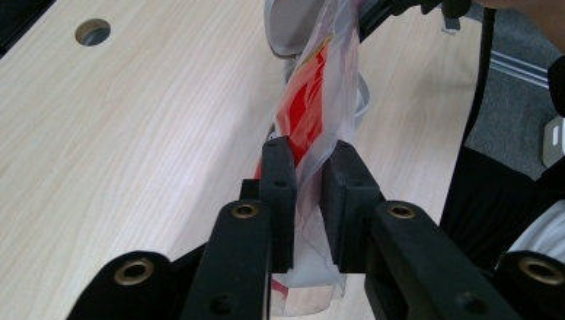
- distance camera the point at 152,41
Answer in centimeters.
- 44.1 cm from the camera.
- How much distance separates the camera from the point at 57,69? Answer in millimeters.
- About 424 mm.
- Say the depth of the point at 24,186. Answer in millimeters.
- 362 mm from the camera.
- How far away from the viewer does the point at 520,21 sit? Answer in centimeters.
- That's 127.1 cm.
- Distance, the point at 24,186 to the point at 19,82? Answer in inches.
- 6.0 in or so.
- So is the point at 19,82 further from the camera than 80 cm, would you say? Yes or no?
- no
